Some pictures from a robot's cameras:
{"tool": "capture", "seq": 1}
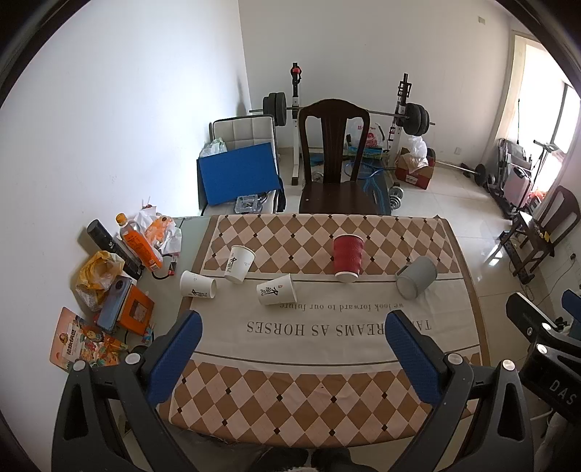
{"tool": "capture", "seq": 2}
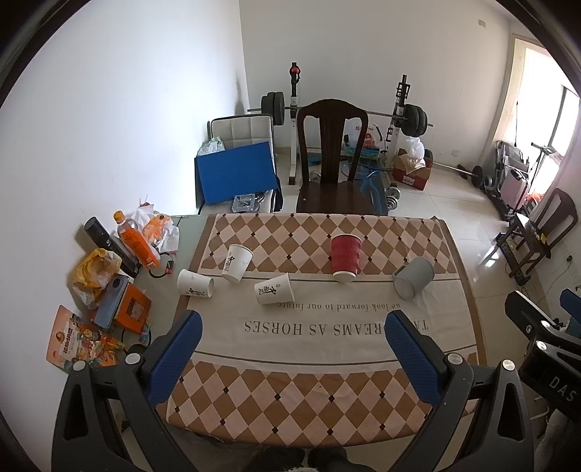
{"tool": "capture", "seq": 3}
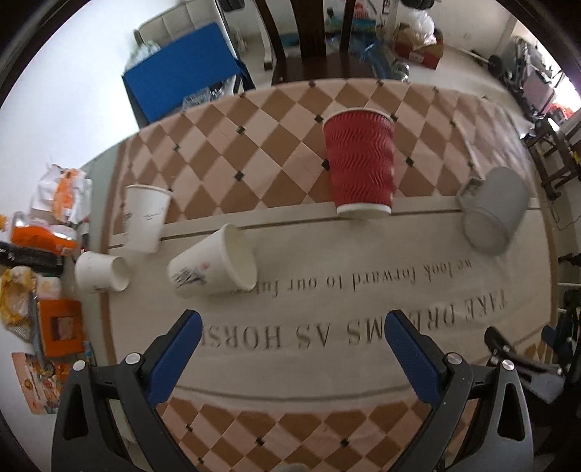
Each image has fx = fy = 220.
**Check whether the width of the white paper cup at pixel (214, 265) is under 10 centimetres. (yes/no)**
Yes

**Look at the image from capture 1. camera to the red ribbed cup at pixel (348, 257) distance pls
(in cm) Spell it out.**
Fifty-seven centimetres

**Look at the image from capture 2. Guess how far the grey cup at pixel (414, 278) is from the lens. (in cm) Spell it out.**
Fifty-one centimetres

